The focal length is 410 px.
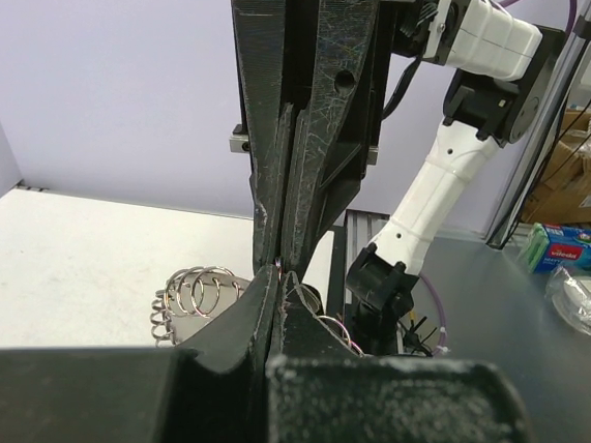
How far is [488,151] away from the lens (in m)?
0.47

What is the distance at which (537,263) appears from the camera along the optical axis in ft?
2.42

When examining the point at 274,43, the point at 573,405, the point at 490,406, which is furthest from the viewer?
the point at 573,405

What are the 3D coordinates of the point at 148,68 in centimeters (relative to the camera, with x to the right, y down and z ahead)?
(-26.5, -27.5, 73.3)

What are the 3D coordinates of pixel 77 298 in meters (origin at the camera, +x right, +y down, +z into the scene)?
(-0.348, 0.123, 0.638)

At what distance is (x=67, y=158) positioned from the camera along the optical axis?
869 mm

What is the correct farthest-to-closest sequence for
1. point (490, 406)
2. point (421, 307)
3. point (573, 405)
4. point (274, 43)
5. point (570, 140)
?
point (570, 140), point (421, 307), point (573, 405), point (274, 43), point (490, 406)

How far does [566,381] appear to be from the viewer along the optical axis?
1.882 feet

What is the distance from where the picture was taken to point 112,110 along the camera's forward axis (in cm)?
79.0

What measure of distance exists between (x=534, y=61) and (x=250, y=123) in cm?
38.7

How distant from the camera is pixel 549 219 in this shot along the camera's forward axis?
3.016 ft

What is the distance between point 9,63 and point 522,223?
1083mm

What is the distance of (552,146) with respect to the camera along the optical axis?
701 mm

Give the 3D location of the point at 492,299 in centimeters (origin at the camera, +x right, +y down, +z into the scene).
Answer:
(33.8, 13.4, 69.5)

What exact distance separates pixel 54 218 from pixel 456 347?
77.0cm

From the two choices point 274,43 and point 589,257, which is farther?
point 589,257

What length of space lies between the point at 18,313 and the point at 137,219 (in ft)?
0.89

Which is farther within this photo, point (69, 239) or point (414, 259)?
point (69, 239)

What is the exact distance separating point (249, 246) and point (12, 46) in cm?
56.7

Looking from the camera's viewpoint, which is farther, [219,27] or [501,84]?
[219,27]

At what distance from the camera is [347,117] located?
179 mm

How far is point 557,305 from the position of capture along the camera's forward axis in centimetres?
67.4

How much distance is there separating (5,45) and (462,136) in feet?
2.63
